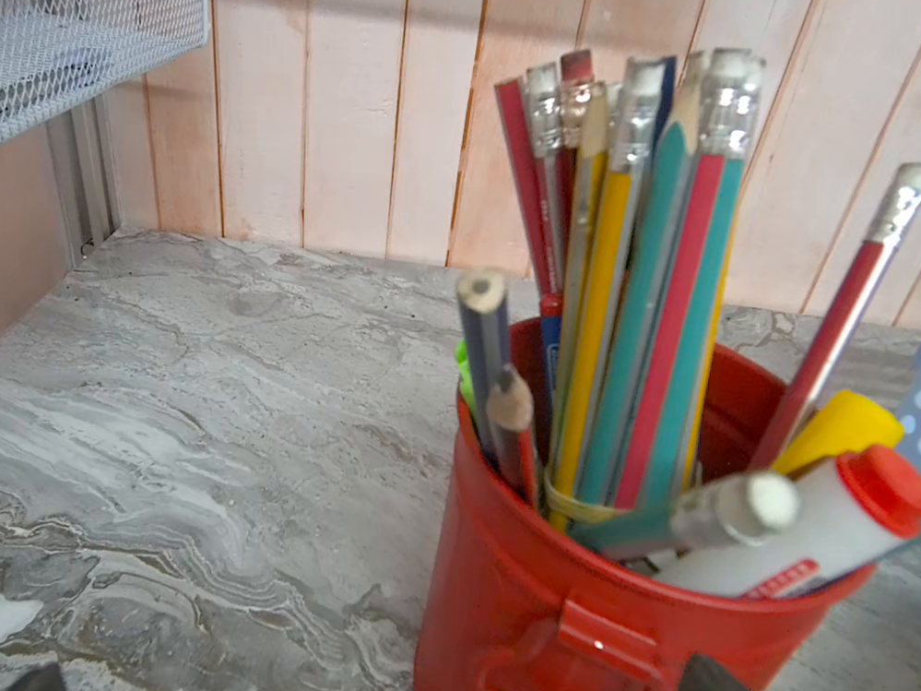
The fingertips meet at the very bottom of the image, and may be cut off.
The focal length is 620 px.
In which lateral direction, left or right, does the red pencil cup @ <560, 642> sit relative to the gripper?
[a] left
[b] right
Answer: b
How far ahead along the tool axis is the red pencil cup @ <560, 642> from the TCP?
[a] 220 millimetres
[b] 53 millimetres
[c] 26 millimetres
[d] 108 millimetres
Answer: c
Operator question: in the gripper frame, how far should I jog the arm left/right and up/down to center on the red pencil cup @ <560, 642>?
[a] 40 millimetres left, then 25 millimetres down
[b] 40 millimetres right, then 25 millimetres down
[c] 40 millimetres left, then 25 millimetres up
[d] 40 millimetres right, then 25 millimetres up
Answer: b
